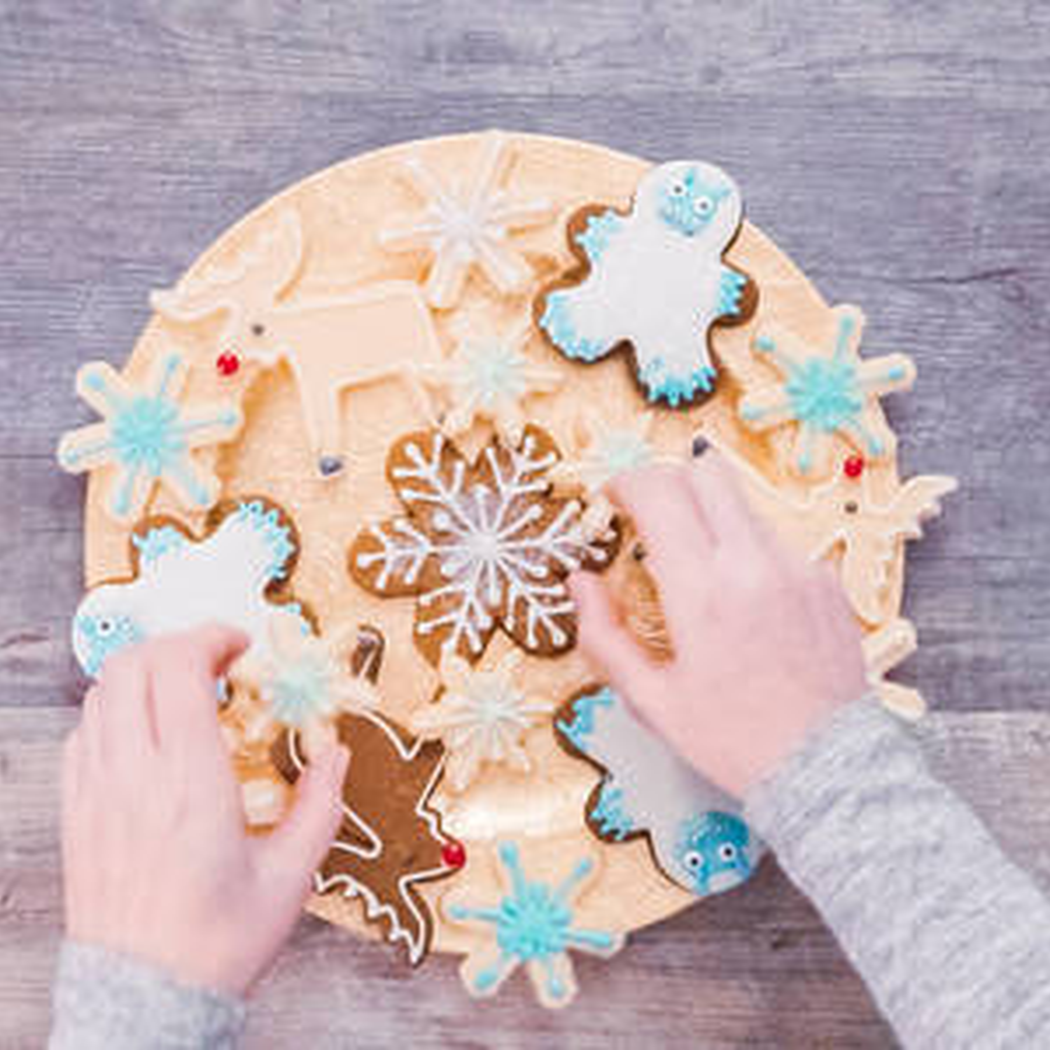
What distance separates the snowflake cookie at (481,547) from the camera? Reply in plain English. That's 75.1cm.
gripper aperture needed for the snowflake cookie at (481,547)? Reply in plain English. 10.0cm or so.
